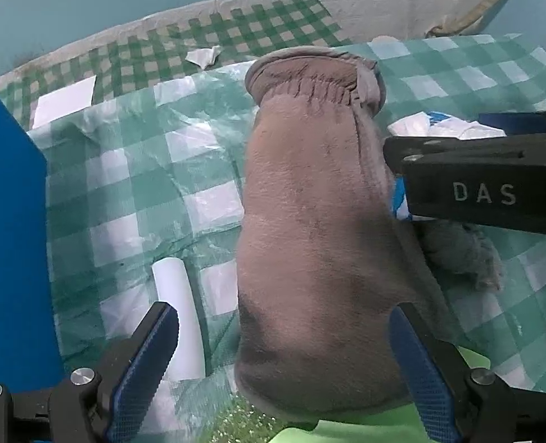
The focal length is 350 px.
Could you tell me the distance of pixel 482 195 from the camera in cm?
8.3

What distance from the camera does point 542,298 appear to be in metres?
0.183

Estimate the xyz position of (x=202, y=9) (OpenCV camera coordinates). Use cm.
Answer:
(-19.7, -58.1, 80.4)

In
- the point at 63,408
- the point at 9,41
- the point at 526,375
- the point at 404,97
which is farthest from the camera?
the point at 9,41

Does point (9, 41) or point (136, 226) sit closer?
point (136, 226)

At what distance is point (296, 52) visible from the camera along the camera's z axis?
0.181m

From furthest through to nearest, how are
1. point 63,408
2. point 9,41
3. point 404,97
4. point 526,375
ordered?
point 9,41 > point 404,97 > point 526,375 > point 63,408

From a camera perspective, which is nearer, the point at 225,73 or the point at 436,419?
the point at 436,419

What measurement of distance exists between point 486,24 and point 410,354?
1.420 meters

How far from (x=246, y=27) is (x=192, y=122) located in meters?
0.710

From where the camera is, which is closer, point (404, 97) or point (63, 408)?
point (63, 408)

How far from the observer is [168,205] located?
21.9cm

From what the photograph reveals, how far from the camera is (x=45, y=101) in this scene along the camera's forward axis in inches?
28.92

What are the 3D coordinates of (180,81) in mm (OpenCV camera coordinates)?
(-78, -116, 264)

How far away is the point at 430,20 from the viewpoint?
1.024 metres

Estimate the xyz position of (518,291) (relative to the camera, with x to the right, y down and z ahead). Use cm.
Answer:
(16.6, 4.8, 18.8)

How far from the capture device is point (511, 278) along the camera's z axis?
192 millimetres

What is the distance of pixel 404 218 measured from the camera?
0.537ft

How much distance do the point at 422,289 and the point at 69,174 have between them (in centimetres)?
25.1

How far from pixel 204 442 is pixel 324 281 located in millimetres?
102

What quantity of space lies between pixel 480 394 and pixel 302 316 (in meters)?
0.092

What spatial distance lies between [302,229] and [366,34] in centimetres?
113.9

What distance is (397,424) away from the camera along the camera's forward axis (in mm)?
144
